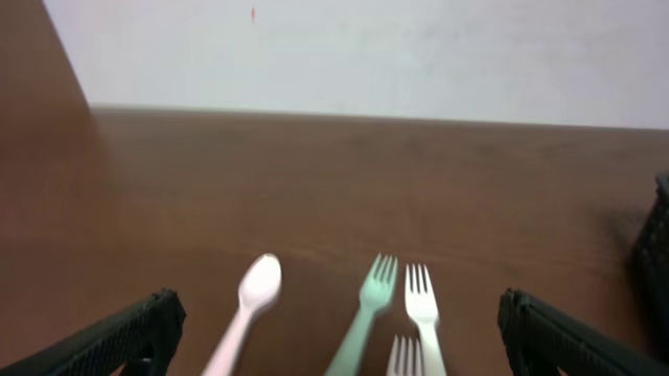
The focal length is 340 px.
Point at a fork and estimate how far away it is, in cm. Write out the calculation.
Position in the image: (419, 292)
Edge pixels: (414, 323), (438, 317)
Apparent size = sqrt((438 - 414)^2 + (323 - 317)^2) = 25 px
True size ≈ 2.1 cm
Distance = focal length * true size / apparent size = 340 * 2.1 / 25 = 28.6 cm
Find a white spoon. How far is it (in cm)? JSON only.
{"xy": [261, 282], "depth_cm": 29.8}
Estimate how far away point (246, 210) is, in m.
0.391
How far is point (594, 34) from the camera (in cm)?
49.4
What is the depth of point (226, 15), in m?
0.531
